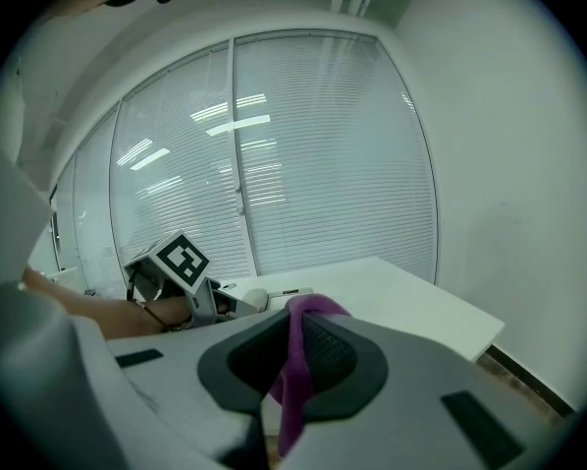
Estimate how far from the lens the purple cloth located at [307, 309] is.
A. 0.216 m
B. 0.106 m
B
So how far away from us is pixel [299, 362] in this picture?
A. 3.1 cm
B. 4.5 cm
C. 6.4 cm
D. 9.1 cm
D
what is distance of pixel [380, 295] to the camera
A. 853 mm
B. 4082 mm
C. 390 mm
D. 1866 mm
C
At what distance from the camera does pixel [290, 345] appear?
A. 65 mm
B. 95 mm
B
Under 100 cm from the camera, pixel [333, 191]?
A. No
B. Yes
B
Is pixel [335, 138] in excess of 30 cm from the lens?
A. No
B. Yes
B
